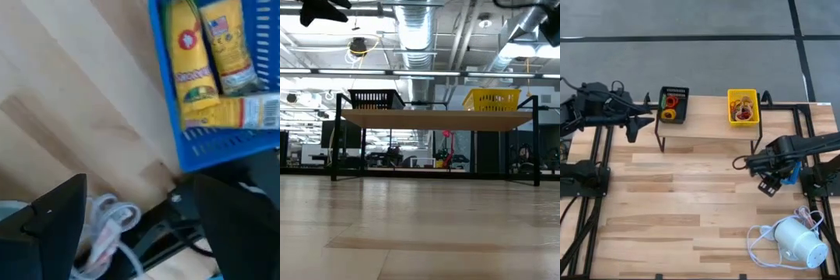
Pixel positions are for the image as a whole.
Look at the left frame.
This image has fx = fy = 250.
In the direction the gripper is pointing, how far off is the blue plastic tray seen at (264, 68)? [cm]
14.5
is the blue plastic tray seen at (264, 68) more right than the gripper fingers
Yes.
